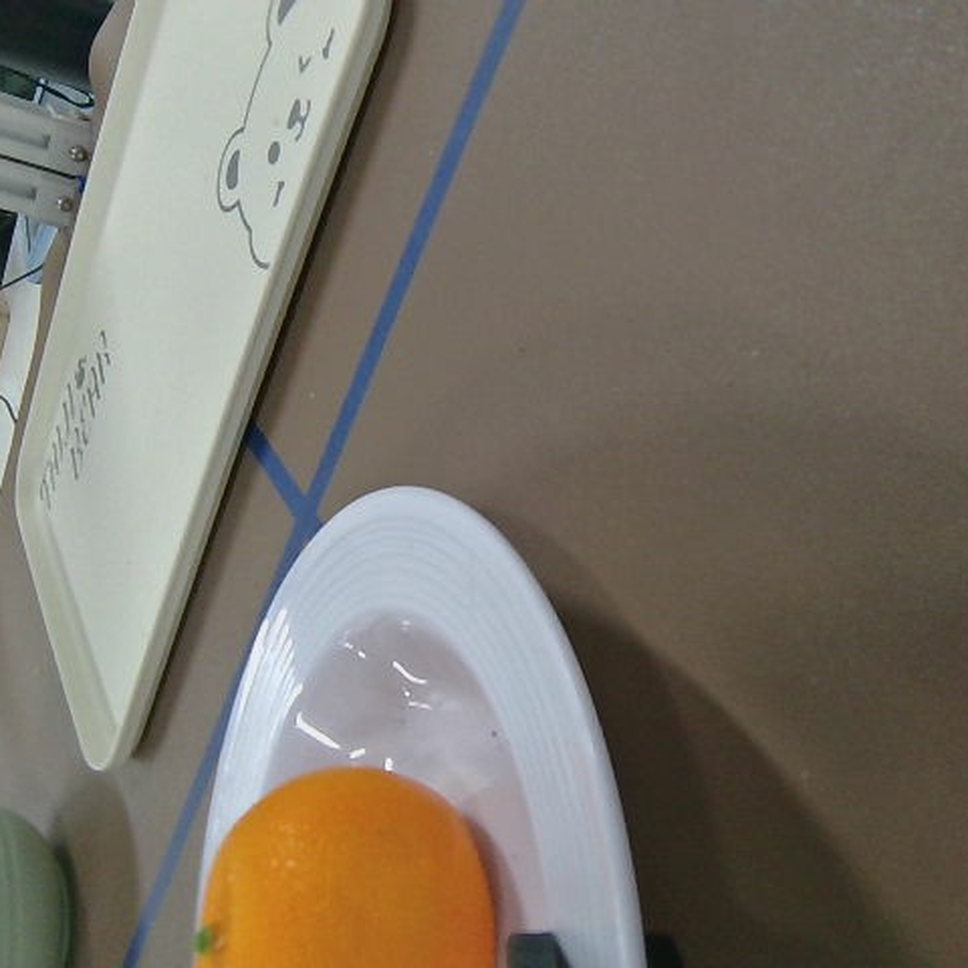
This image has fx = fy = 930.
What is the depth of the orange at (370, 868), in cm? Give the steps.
Physical size ≈ 5.7 cm
Opposite edges: (212, 868), (482, 868)
Apparent size = 482 − 212 = 270 px
Distance = focal length × physical size / apparent size = 930 × 5.7 / 270 = 19.6 cm
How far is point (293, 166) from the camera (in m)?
0.354
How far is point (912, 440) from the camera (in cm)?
16.3
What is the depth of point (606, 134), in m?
0.230
